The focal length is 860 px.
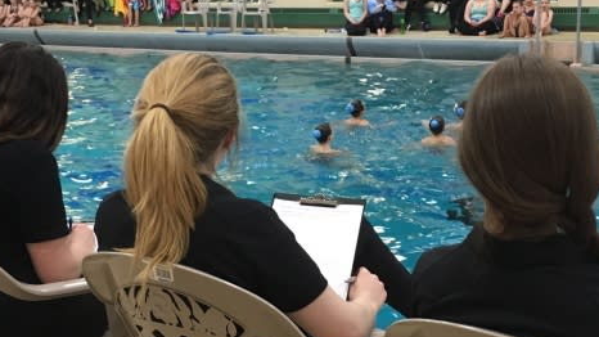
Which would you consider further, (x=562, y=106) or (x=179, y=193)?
(x=179, y=193)

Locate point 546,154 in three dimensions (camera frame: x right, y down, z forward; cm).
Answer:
(39, -2, 134)

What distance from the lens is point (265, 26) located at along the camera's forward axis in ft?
51.4

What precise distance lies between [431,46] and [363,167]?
19.6 feet

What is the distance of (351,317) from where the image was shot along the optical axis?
1721mm

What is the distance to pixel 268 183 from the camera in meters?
6.80

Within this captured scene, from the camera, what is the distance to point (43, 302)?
86.4 inches

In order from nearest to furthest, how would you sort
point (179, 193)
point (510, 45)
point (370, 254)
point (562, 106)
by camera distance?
point (562, 106) < point (179, 193) < point (370, 254) < point (510, 45)

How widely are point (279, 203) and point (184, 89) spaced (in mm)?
501

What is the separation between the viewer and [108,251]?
1.85 meters

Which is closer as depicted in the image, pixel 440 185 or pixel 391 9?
pixel 440 185

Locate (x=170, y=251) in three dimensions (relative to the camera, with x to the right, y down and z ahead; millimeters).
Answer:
(-252, 162, 1667)

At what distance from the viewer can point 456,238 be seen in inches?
214

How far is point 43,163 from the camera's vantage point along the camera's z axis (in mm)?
2127

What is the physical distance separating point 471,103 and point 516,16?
12.2 m

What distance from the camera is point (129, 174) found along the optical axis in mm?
1748

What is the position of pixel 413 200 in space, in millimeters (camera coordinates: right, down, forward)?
(831, 230, 6244)

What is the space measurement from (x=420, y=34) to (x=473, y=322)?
43.4ft

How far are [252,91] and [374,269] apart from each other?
874 cm

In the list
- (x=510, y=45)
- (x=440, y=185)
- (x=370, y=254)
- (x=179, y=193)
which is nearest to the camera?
(x=179, y=193)

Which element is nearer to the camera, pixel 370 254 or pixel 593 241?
pixel 593 241

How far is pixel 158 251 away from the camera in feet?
5.48

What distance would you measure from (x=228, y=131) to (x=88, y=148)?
6630 millimetres
